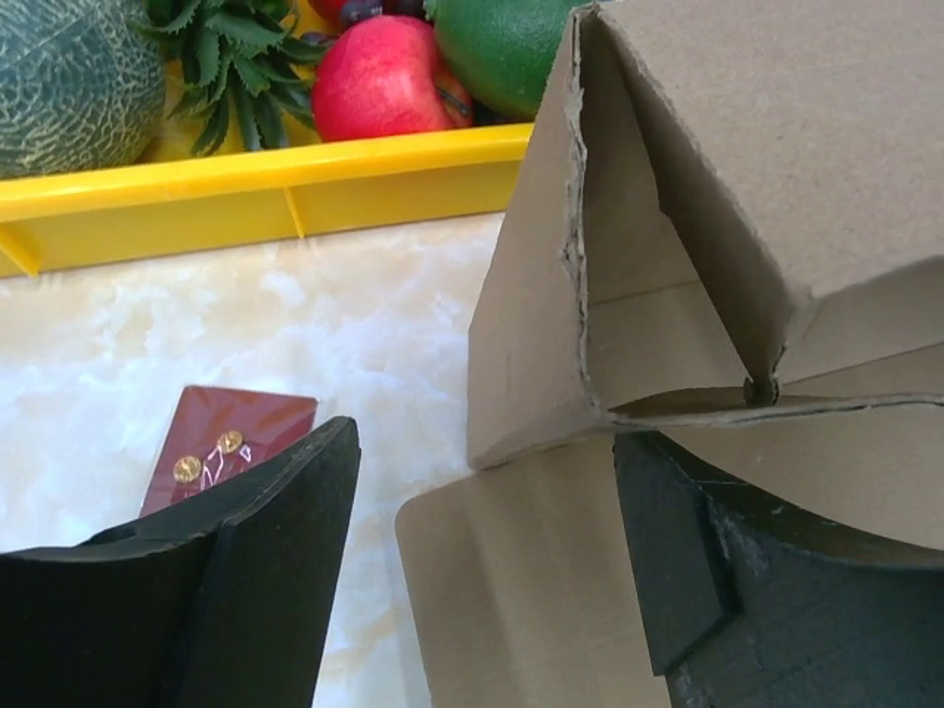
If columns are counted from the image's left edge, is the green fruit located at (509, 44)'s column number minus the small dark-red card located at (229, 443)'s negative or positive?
Positive.

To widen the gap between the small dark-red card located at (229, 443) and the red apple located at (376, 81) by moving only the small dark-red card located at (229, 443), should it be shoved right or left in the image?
Left.

